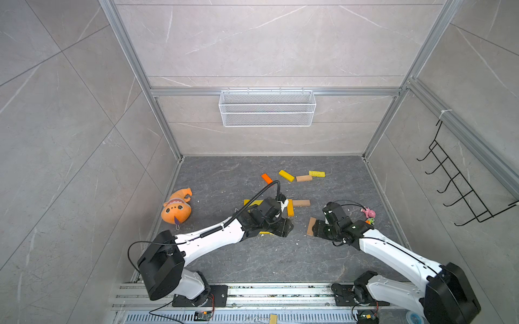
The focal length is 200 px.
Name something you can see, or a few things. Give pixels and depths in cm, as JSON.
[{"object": "yellow-green block", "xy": [313, 173], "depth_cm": 112.8}, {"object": "white wire mesh basket", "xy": [287, 112], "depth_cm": 95.2}, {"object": "yellow block", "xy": [286, 176], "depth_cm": 112.0}, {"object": "tan block", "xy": [300, 178], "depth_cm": 111.3}, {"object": "black wire hook rack", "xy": [456, 178], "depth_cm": 69.9}]
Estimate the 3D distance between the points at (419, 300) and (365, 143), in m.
0.924
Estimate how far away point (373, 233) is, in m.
0.571
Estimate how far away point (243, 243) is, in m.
0.884
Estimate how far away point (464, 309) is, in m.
0.415
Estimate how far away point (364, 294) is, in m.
0.653
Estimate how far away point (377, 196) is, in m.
1.059
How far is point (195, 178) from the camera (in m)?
1.125
